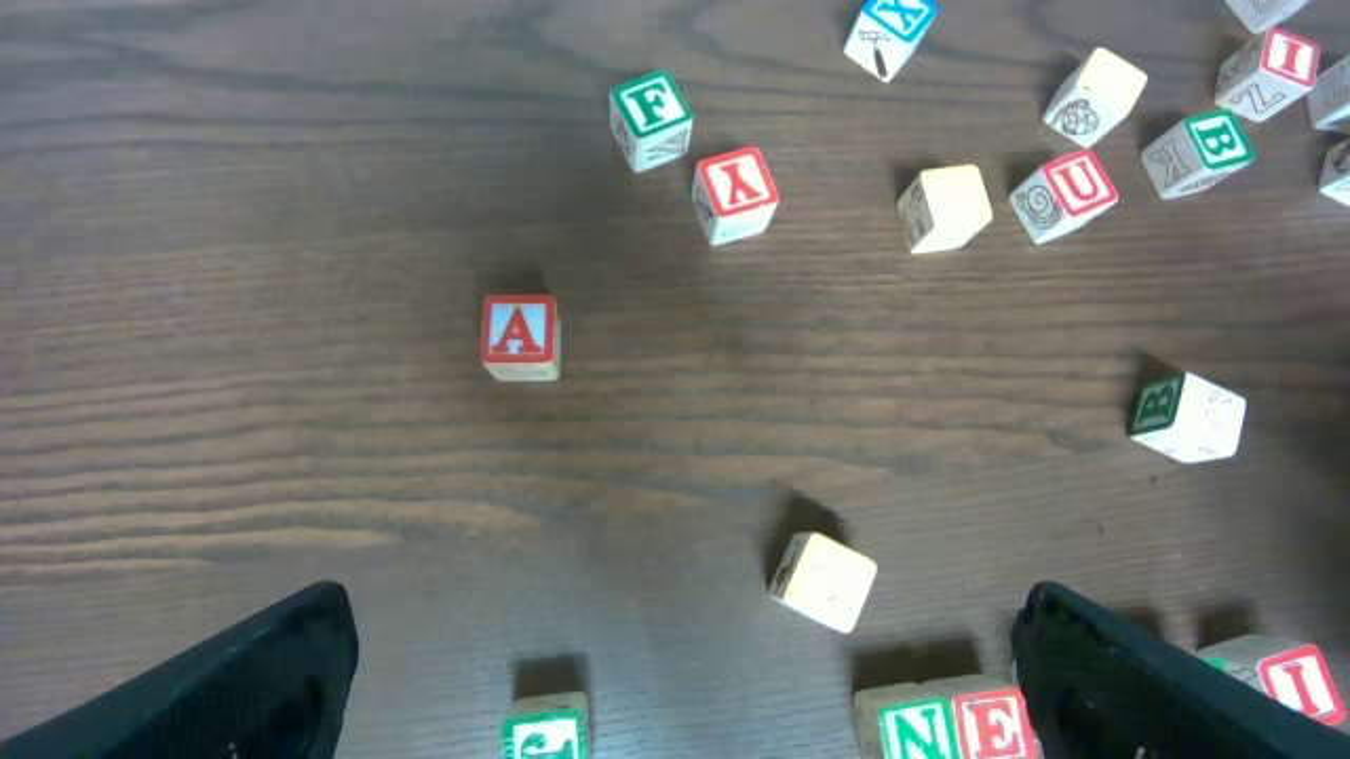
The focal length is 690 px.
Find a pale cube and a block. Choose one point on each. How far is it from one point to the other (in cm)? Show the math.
Pale cube: pixel (943, 209), depth ≈ 31.6 cm
Block: pixel (827, 572), depth ≈ 27.3 cm
Gap in the image plane ≈ 16.8 cm
Depth gap = 31.6 - 27.3 = 4.3 cm
Straight-line distance = sqrt(gap in the image plane^2 + depth gap^2) = sqrt(16.8^2 + 4.3^2) = 17.3 cm
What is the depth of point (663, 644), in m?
0.290
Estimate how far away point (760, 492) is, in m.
0.309
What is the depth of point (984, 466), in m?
0.320
